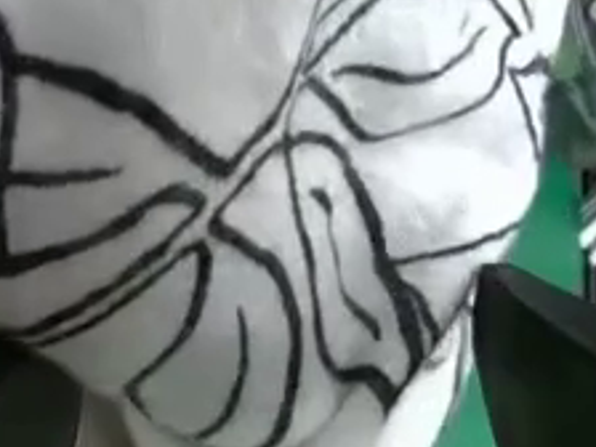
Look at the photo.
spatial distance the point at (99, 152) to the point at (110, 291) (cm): 1.4
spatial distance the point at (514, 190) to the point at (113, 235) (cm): 6.8
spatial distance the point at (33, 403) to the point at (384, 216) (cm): 4.6
